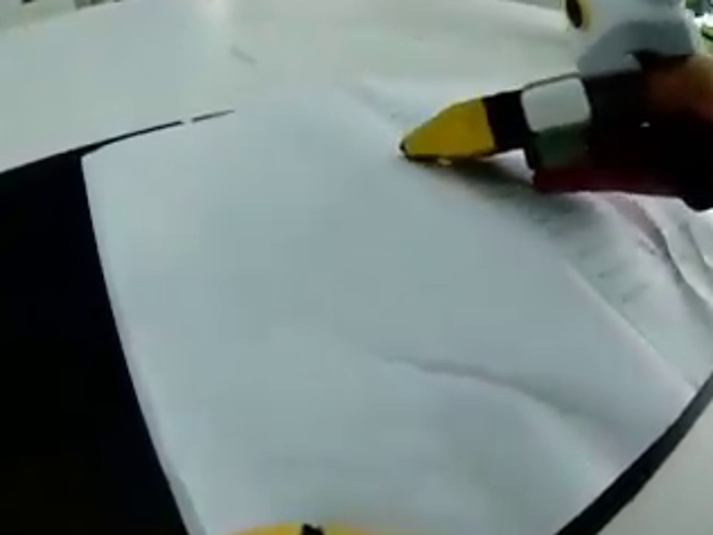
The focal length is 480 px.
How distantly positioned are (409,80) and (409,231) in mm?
250

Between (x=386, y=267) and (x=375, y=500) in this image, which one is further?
(x=386, y=267)

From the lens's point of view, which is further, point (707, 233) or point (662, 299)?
point (707, 233)

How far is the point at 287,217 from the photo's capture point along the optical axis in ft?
0.715

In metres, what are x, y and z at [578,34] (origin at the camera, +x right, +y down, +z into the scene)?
(0.131, -0.136, 0.232)

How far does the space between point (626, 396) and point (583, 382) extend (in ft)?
0.065

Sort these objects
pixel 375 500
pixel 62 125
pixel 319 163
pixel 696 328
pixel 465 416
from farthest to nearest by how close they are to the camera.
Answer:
pixel 62 125
pixel 319 163
pixel 696 328
pixel 465 416
pixel 375 500

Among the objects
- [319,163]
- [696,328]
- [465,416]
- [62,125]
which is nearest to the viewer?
[465,416]

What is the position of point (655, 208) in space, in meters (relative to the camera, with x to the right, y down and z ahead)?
(0.200, -0.043, 0.272)

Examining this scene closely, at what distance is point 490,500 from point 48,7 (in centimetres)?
233.7

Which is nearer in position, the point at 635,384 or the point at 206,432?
the point at 206,432

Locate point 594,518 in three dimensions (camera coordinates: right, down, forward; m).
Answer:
(0.080, 0.079, 0.125)

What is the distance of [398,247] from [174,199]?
4.44 inches

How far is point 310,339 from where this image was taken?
16.5cm

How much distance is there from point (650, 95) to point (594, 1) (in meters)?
0.061

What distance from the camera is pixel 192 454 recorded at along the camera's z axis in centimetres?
12.7

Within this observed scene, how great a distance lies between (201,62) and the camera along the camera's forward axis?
408 millimetres

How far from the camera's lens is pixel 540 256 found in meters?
0.212

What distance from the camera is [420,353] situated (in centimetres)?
16.4

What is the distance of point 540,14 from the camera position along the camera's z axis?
1096 mm

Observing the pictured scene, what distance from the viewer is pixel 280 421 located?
140mm

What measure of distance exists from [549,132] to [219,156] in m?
0.177

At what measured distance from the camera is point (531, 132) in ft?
0.698
